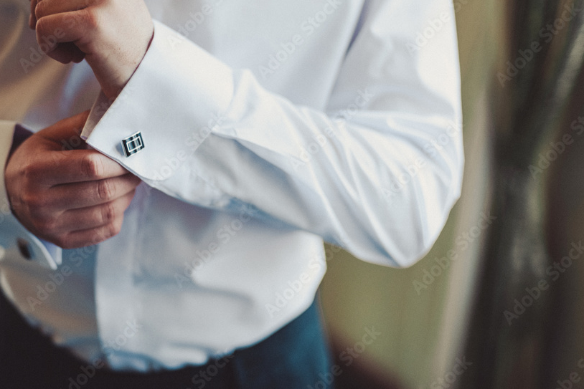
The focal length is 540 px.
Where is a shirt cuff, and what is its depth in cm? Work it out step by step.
Location: (162, 108)
Edges: (115, 160), (209, 54)
Size in pixels = sqrt((209 - 115)**2 + (160 - 54)**2) = 142 px
Physical size ~ 10.8 cm
Depth = focal length * physical size / size in pixels = 540 * 10.8 / 142 = 41.1 cm
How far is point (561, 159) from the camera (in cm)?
61.3
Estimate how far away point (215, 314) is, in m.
0.50
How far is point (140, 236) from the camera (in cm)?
48.6
